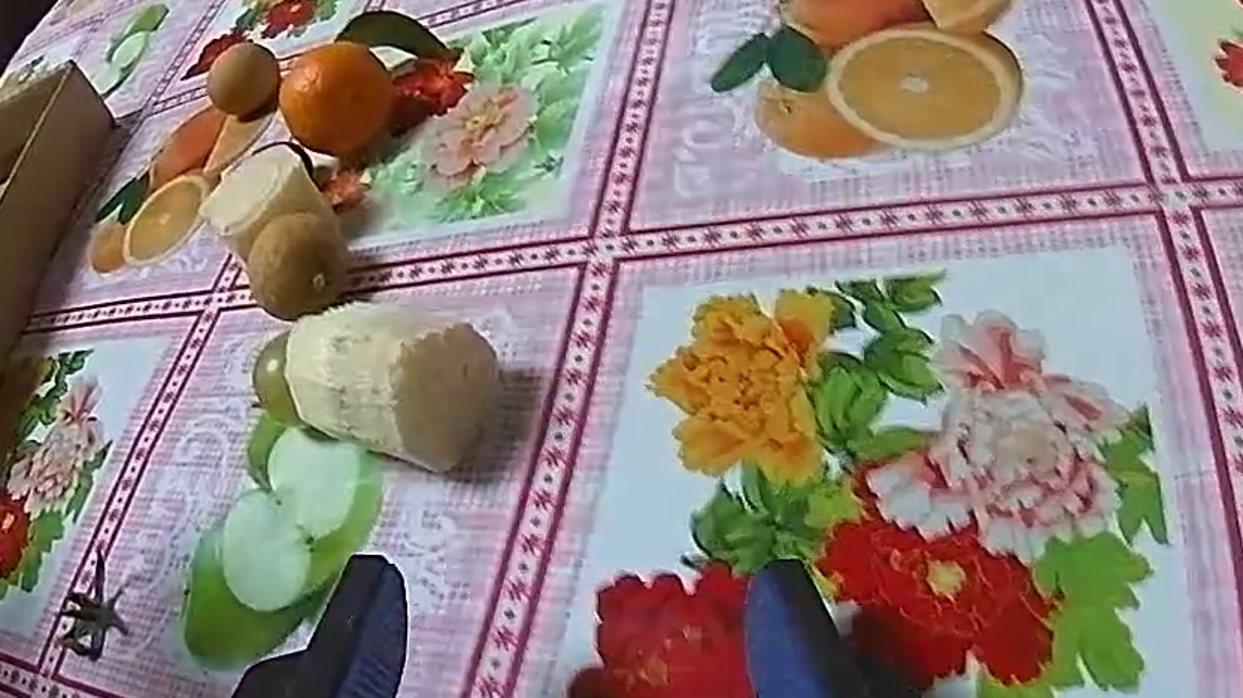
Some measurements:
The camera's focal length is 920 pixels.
* **width across the pale peeled sugarcane chunk at (405,384):** 27 mm
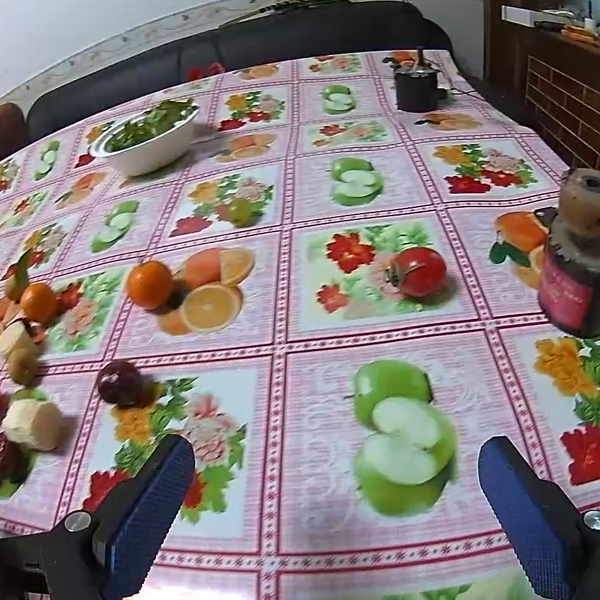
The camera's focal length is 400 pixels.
* **width across the small red tomato at (418,270):** 35 mm
